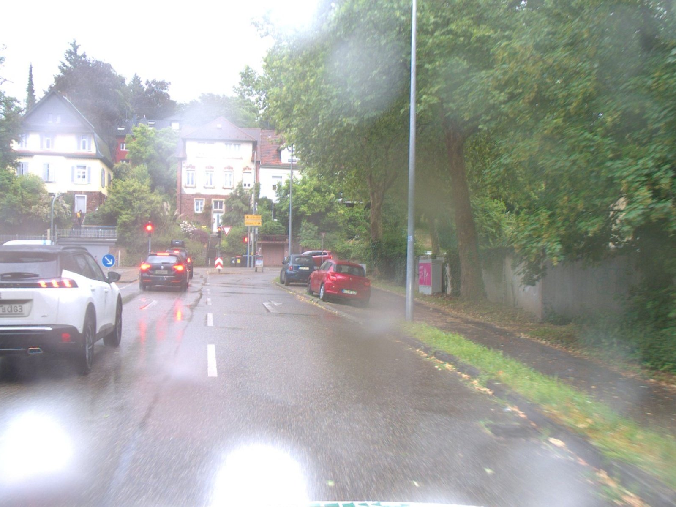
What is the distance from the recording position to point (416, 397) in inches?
304

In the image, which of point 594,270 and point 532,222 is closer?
point 532,222

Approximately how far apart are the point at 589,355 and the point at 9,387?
1249 centimetres

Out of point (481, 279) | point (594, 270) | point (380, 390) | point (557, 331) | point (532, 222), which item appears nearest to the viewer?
point (380, 390)

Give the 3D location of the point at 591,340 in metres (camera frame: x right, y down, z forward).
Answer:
(6.16, 2.02, 16.74)

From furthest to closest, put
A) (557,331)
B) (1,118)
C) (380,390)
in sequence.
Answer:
(1,118), (557,331), (380,390)

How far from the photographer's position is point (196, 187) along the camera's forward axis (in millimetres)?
76754

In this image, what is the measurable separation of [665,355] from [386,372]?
7137 mm

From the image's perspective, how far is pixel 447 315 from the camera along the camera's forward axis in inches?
910

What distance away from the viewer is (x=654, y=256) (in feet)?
53.8

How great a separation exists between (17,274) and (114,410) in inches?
70.3

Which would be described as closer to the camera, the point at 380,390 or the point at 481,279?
the point at 380,390

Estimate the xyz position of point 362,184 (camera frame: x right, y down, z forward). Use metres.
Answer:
(1.64, -4.41, 45.87)

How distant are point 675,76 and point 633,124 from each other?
2141 millimetres

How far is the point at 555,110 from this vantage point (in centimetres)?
1635

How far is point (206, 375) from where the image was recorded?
8.54m

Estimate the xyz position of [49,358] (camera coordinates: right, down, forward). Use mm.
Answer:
(-3184, 1098, 7454)

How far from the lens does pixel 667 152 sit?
1237cm

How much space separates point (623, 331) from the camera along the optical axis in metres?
14.8

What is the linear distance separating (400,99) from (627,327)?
1192cm

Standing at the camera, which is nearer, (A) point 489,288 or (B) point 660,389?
(B) point 660,389

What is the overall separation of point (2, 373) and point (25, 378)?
0.26 metres

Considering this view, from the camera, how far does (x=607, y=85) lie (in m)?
15.1
